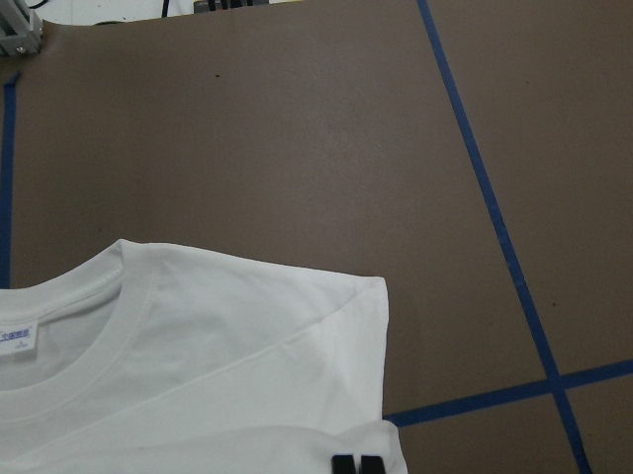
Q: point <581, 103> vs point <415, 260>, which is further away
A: point <581, 103>
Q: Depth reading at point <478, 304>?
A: approximately 14.1 in
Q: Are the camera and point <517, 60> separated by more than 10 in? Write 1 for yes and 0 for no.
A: 1
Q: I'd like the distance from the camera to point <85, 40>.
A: approximately 17.2 in
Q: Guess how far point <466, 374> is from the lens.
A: approximately 13.4 in
